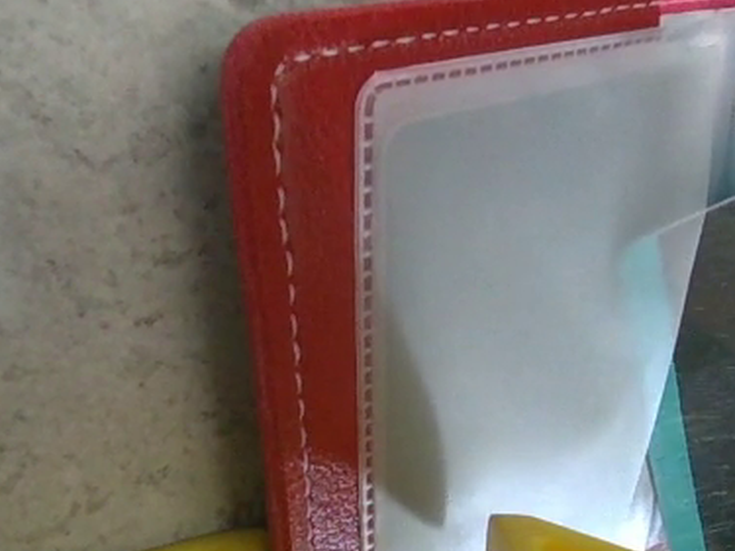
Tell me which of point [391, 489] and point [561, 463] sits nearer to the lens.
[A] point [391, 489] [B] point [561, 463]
A
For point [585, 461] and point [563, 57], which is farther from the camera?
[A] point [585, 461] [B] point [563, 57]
A
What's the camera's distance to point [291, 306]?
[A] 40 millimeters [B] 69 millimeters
B
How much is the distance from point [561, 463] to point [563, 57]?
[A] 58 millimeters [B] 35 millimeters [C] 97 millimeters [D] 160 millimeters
A
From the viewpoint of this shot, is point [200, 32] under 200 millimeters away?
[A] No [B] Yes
B
